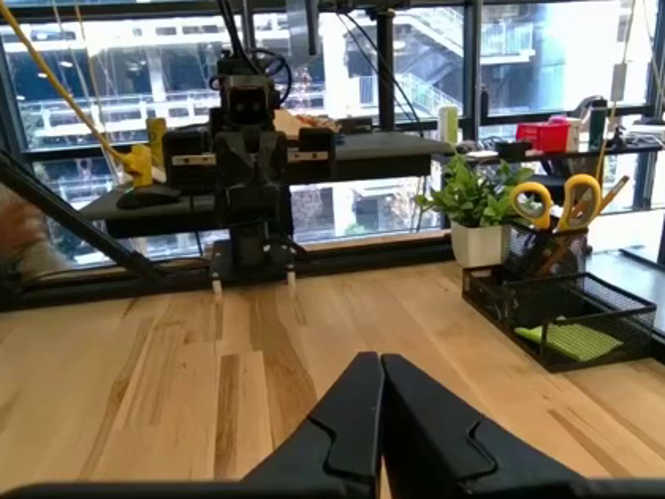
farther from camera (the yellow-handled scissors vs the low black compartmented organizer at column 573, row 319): the yellow-handled scissors
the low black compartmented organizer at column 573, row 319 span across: 6.6 inches
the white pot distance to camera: 28.1 inches
